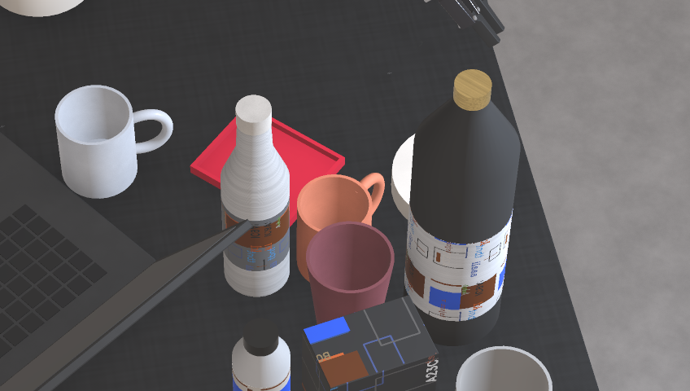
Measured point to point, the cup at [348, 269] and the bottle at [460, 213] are 0.18 metres apart.
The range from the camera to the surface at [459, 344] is 2.03 metres.
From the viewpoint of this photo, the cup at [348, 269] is 2.01 metres away.
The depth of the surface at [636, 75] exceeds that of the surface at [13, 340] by 1.45 metres.
